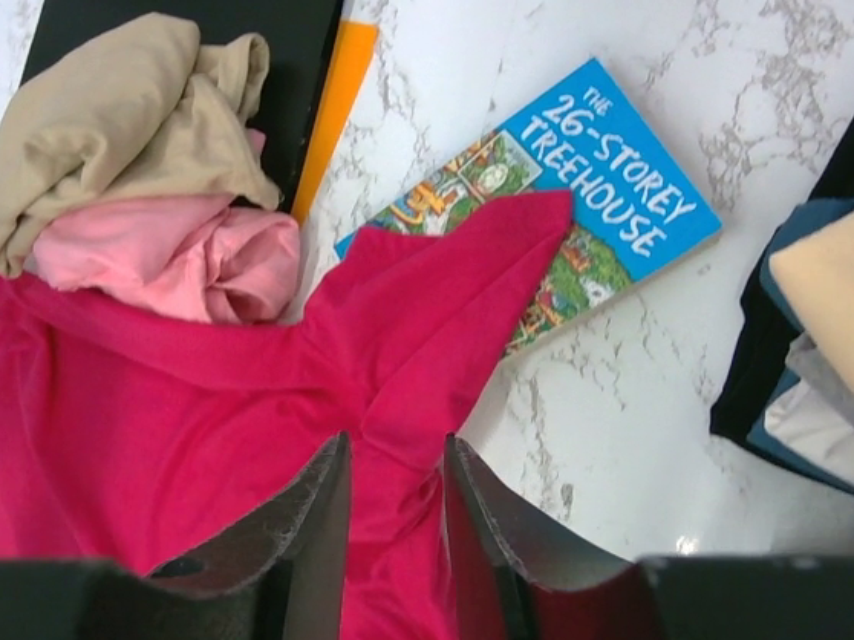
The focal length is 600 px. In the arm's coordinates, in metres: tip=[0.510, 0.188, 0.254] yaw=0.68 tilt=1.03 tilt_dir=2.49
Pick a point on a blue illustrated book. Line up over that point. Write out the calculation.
Blue illustrated book: at (579, 138)
Spot straight below the gripper: (540, 447)
Error right in the picture ≈ 0.033 m
Error up in the picture ≈ 0.178 m
Picture right, in the arm's axes = (cos(yaw), sin(yaw)) = (cos(0.68), sin(0.68)) = (0.778, 0.629)
Picture up, in the arm's axes = (-sin(yaw), cos(yaw)) = (-0.629, 0.778)
Move = error right · picture right + error up · picture up = 0.033 · (0.778, 0.629) + 0.178 · (-0.629, 0.778) = (-0.086, 0.159) m
New position = tip + move = (0.510, 0.188) + (-0.086, 0.159) = (0.424, 0.347) m
Distance to move = √((-0.086)² + 0.159²) = 0.181 m
Already lined up (within 0.02 m)? 0.181 ≥ 0.02, so no
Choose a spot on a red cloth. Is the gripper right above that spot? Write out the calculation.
Red cloth: at (136, 429)
Spot straight below the gripper: (540, 447)
Error right in the picture ≈ -0.322 m
Error up in the picture ≈ 0.016 m
Picture right, in the arm's axes = (cos(yaw), sin(yaw)) = (cos(0.68), sin(0.68)) = (0.778, 0.629)
Picture up, in the arm's axes = (-sin(yaw), cos(yaw)) = (-0.629, 0.778)
Move = error right · picture right + error up · picture up = -0.322 · (0.778, 0.629) + 0.016 · (-0.629, 0.778) = (-0.261, -0.190) m
New position = tip + move = (0.510, 0.188) + (-0.261, -0.190) = (0.249, -0.002) m
Distance to move = √((-0.261)² + (-0.190)²) = 0.323 m
Lined up (within 0.02 m)? 0.323 ≥ 0.02, so no
